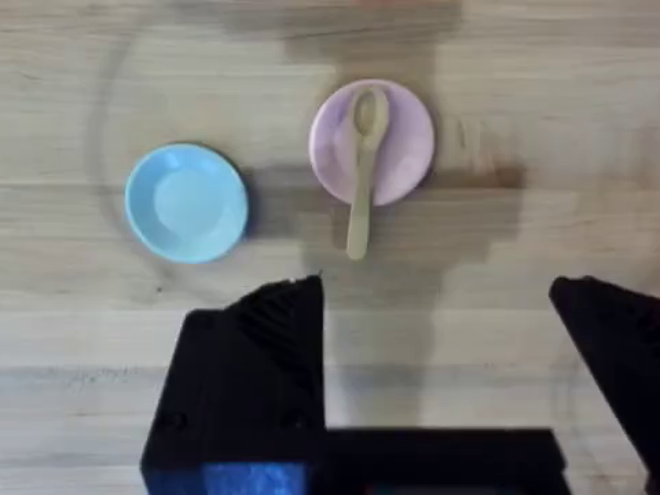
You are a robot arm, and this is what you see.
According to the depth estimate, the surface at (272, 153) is 32.6 centimeters from the camera.
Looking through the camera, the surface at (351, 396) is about 39.0 centimeters away.
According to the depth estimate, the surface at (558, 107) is 32.6 centimeters from the camera.
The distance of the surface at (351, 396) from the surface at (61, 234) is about 24.0 centimeters.
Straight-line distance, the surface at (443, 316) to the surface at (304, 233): 12.1 centimeters.
